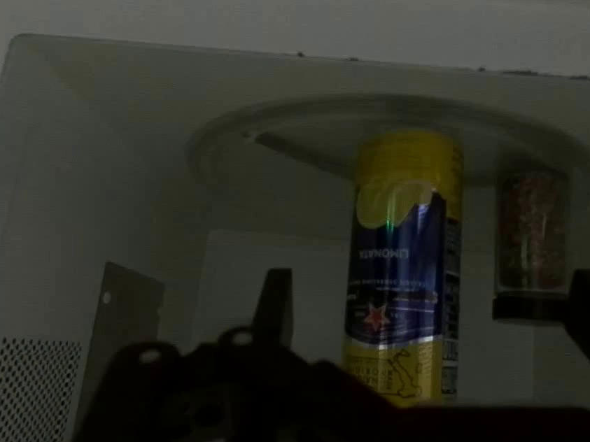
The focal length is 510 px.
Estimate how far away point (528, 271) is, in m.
0.29
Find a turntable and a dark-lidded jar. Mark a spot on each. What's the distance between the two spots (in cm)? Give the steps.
Turntable: at (315, 128), depth ~ 29.1 cm
Dark-lidded jar: at (532, 232), depth ~ 29.8 cm
Offset in the image plane ~ 13.9 cm
Depth offset = 29.8 - 29.1 = 0.7 cm
Straight-line distance = sqrt(offset in the image plane**2 + depth offset**2) = sqrt(13.9**2 + 0.7**2) = 13.9 cm
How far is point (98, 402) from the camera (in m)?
0.09
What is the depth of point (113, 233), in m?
0.33
